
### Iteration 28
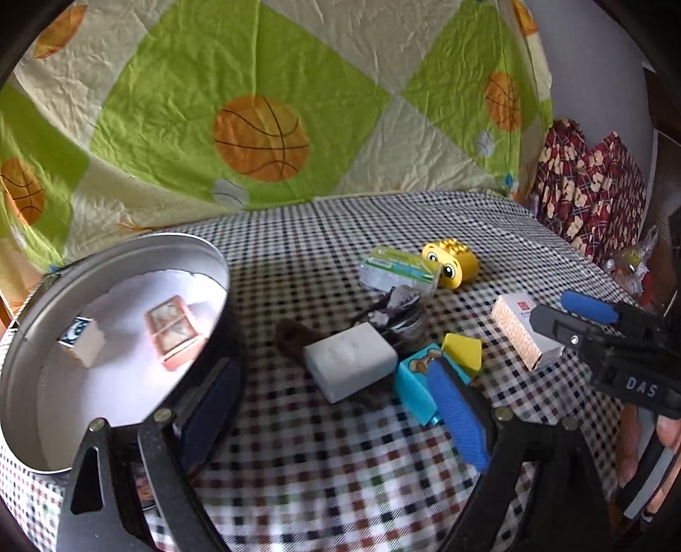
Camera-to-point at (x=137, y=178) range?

approx. 0.319 m

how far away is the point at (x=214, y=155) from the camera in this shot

approx. 0.345 m

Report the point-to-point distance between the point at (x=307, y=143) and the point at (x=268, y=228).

approx. 0.162 m


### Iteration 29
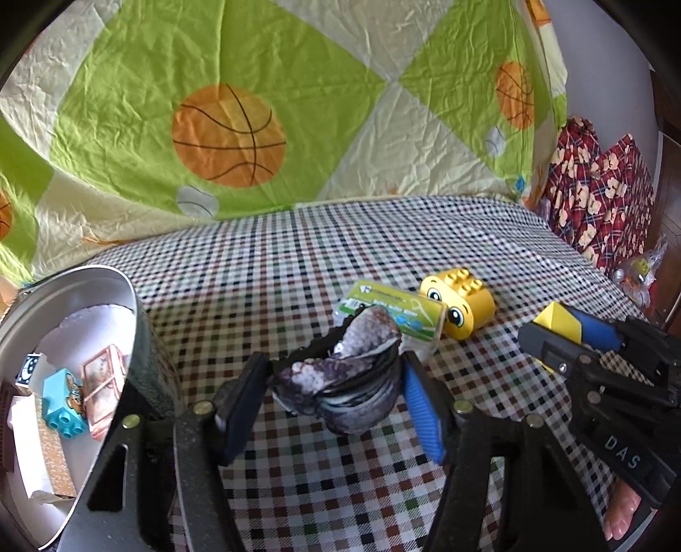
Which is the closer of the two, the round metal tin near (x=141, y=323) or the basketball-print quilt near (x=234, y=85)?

the round metal tin

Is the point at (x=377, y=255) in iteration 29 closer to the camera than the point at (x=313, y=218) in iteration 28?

yep


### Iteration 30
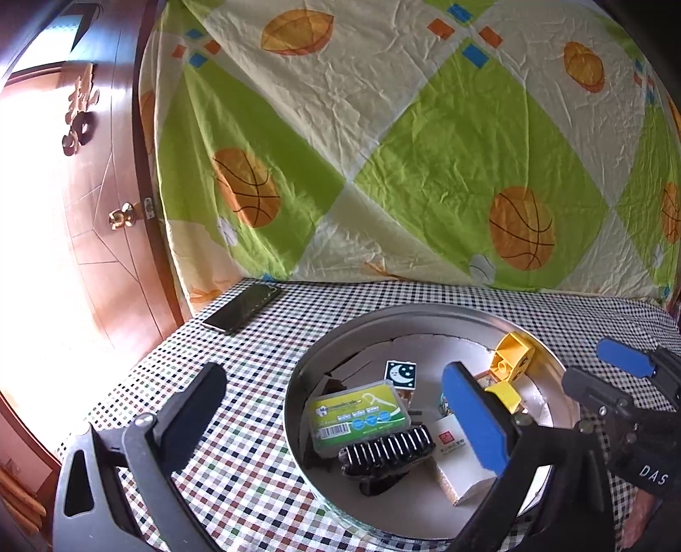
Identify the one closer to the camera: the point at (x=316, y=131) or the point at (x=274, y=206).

the point at (x=316, y=131)

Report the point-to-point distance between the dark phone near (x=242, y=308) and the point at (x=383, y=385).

approx. 0.316 m

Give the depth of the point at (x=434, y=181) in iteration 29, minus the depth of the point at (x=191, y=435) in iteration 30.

0.350 m

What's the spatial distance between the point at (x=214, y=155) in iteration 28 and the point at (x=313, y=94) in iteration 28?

approx. 0.188 m

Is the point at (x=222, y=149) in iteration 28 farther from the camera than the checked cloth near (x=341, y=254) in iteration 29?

yep

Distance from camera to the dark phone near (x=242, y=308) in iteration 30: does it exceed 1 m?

nope

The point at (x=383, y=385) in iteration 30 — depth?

approx. 0.211 m

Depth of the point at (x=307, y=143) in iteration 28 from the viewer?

approx. 0.384 m

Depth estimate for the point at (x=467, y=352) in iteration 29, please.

approx. 0.181 m

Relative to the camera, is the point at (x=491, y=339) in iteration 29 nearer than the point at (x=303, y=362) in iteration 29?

nope

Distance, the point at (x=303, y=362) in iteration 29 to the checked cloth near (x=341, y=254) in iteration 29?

approx. 0.199 m

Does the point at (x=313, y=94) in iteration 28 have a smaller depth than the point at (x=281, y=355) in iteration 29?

nope

